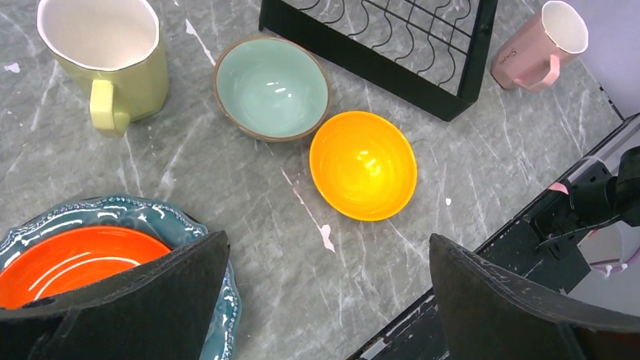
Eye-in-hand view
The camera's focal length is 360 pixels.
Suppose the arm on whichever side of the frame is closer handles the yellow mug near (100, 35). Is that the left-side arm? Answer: yes
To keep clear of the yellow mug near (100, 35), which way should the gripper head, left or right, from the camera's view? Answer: right
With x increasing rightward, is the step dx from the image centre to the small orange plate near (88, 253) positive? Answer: no
